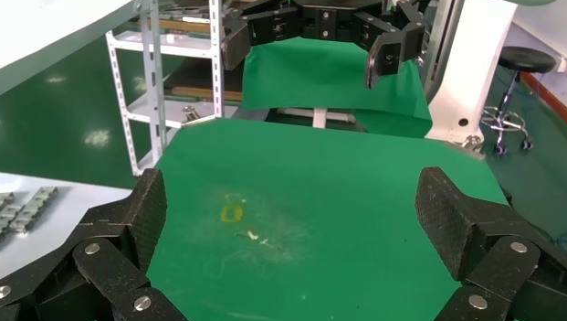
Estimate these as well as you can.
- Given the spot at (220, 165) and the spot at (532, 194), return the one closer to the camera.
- the spot at (220, 165)
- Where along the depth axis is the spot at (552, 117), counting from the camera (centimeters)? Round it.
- 362 cm
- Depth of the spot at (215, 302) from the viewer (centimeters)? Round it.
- 50 cm
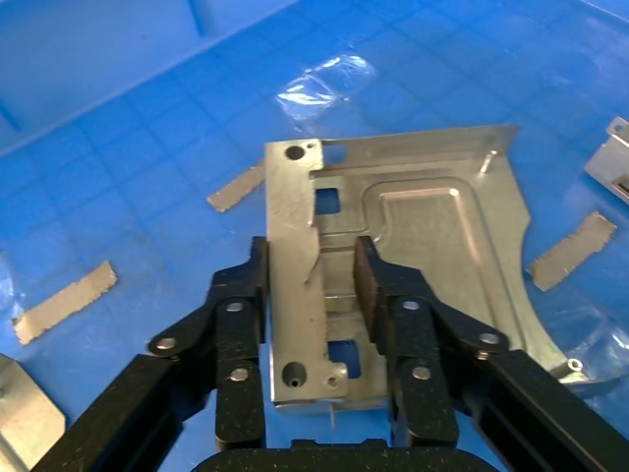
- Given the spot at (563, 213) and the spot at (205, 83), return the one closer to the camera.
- the spot at (563, 213)
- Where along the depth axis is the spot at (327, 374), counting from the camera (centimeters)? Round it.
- 16 cm
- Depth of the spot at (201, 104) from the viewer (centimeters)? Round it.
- 29 cm
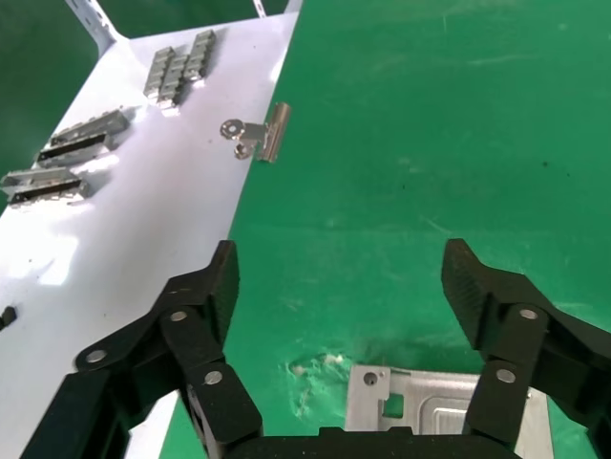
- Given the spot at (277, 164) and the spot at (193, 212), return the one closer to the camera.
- the spot at (277, 164)
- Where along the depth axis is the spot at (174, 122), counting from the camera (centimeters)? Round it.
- 72 cm
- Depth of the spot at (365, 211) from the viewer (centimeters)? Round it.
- 37 cm
